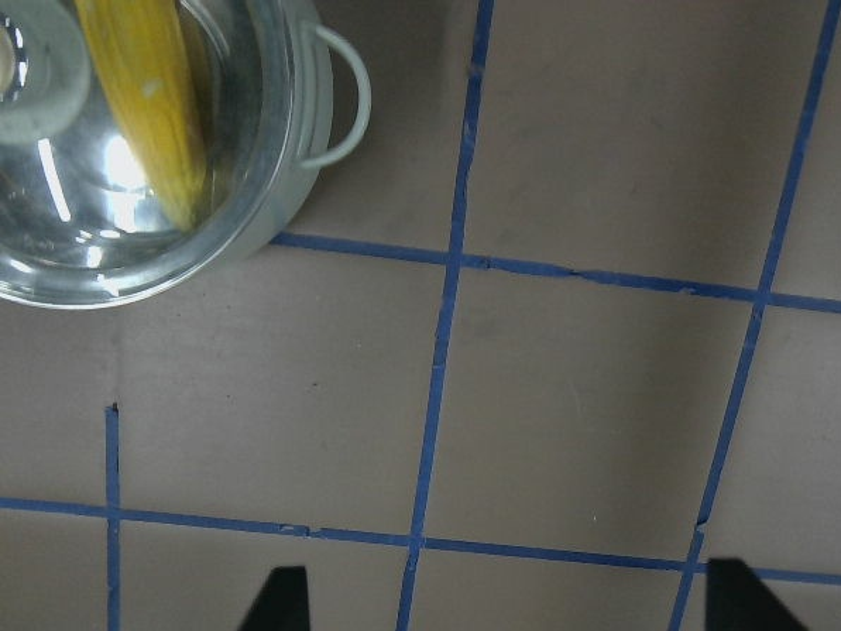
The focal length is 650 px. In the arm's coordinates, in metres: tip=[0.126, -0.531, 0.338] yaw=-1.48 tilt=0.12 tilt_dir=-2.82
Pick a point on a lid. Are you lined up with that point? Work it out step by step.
Lid: pixel (146, 109)
Where the gripper would land: (458, 320)
Gap right in the image ≈ -0.174 m
Gap up in the image ≈ 0.142 m
Image right, in the arm's axes = (cos(yaw), sin(yaw)) = (cos(-1.48), sin(-1.48)) = (0.091, -0.996)
Image up, in the arm's axes = (-sin(yaw), cos(yaw)) = (0.996, 0.091)
Move = gap right × image right + gap up × image up = -0.174 × (0.091, -0.996) + 0.142 × (0.996, 0.091) = (0.126, 0.186) m
Goal = tip + move = (0.126, -0.531) + (0.126, 0.186) = (0.252, -0.345) m
Length of the move = √(0.126² + 0.186²) = 0.225 m
Lined up (within 0.02 m)? 0.225 ≥ 0.02, so no
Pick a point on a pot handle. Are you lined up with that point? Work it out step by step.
Pot handle: pixel (336, 43)
Where the gripper would land: (458, 320)
Gap right in the image ≈ -0.063 m
Gap up in the image ≈ 0.168 m
Image right, in the arm's axes = (cos(yaw), sin(yaw)) = (cos(-1.48), sin(-1.48)) = (0.091, -0.996)
Image up, in the arm's axes = (-sin(yaw), cos(yaw)) = (0.996, 0.091)
Move = gap right × image right + gap up × image up = -0.063 × (0.091, -0.996) + 0.168 × (0.996, 0.091) = (0.162, 0.078) m
Goal = tip + move = (0.126, -0.531) + (0.162, 0.078) = (0.288, -0.453) m
Length of the move = √(0.162² + 0.078²) = 0.180 m
Lined up (within 0.02 m)? 0.180 ≥ 0.02, so no
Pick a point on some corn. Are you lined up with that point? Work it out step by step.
Corn: pixel (136, 43)
Where the gripper would land: (458, 320)
Gap right in the image ≈ -0.175 m
Gap up in the image ≈ 0.177 m
Image right, in the arm's axes = (cos(yaw), sin(yaw)) = (cos(-1.48), sin(-1.48)) = (0.091, -0.996)
Image up, in the arm's axes = (-sin(yaw), cos(yaw)) = (0.996, 0.091)
Move = gap right × image right + gap up × image up = -0.175 × (0.091, -0.996) + 0.177 × (0.996, 0.091) = (0.160, 0.190) m
Goal = tip + move = (0.126, -0.531) + (0.160, 0.190) = (0.286, -0.341) m
Length of the move = √(0.160² + 0.190²) = 0.248 m
Lined up (within 0.02 m)? 0.248 ≥ 0.02, so no
